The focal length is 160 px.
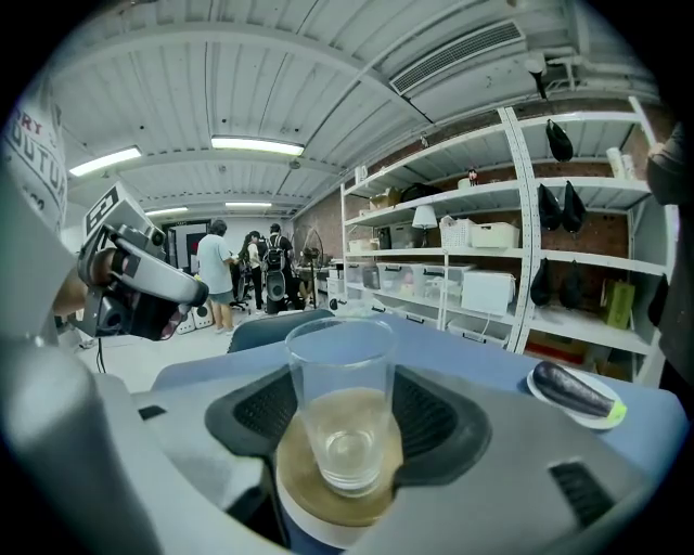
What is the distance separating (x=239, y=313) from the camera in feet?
9.48

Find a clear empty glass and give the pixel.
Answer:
[342,379]

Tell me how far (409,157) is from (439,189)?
1.359 feet

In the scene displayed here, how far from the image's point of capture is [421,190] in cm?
115.5

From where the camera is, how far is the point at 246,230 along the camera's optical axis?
4740 millimetres

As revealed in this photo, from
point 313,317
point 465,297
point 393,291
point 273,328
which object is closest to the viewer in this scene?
point 273,328

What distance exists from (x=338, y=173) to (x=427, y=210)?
2434 mm

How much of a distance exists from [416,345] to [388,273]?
1.27 metres

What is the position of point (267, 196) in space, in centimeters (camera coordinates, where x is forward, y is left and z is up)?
(382.4, 212.5, 228.0)

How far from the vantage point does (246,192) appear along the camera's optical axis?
349.9 cm

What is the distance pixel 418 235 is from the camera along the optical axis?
1.44m

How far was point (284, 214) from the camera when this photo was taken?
507.5cm

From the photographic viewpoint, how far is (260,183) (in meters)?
3.21

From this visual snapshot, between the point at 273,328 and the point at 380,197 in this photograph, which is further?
the point at 380,197

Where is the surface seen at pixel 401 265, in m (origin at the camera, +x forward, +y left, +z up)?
(1.395, -0.483, 0.150)

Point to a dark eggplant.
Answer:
[574,392]

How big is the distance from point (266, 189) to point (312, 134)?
2.25m

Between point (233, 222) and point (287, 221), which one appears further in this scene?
point (287, 221)

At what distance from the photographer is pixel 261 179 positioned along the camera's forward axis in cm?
301.9
